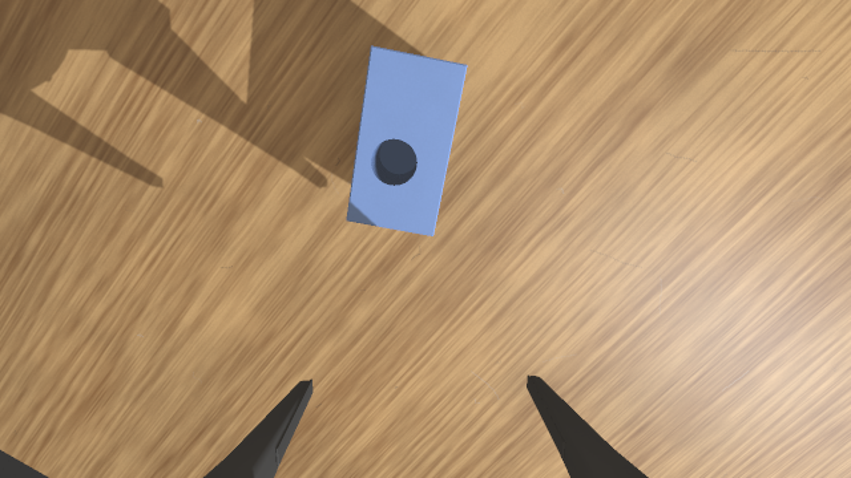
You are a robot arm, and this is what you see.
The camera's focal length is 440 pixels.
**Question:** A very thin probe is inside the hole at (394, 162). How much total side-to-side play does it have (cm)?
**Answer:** 1.7 cm

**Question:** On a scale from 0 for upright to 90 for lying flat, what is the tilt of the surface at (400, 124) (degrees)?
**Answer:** 90 degrees

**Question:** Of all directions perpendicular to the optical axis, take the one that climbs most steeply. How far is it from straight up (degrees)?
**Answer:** 74 degrees

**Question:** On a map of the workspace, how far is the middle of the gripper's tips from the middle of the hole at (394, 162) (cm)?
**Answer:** 7.0 cm

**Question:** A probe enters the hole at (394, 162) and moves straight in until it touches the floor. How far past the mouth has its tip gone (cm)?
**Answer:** 3.2 cm

